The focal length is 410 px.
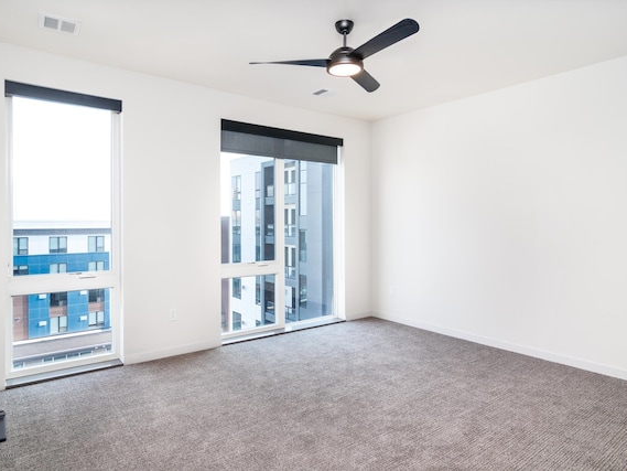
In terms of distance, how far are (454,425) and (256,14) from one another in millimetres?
3003

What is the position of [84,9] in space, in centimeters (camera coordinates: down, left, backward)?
(-148, 150, -262)

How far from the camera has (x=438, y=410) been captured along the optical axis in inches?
113

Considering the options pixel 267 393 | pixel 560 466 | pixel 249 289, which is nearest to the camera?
pixel 560 466

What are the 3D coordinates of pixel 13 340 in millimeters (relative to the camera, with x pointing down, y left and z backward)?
(876, 2510, -3323)

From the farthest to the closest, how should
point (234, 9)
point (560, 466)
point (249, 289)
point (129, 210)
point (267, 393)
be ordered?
point (249, 289), point (129, 210), point (267, 393), point (234, 9), point (560, 466)

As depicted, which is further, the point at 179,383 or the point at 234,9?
the point at 179,383

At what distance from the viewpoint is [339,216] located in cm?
550

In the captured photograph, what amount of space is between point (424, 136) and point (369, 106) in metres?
0.77

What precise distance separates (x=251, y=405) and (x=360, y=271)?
3004mm

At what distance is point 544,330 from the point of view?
3.97 metres

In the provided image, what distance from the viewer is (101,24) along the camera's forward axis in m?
2.83

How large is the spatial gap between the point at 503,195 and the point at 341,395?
2.66m

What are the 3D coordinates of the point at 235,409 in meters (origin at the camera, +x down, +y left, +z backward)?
(1.23, 0.55, -2.84)

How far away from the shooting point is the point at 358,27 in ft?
9.48

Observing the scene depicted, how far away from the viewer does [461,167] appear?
4613mm

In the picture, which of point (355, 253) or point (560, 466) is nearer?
point (560, 466)

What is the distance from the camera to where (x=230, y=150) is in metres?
4.42

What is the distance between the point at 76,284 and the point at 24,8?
215cm

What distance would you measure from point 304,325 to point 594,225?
320 centimetres

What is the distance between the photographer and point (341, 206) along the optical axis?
216 inches

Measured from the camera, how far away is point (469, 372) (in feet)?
11.8

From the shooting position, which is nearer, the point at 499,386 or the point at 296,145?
the point at 499,386
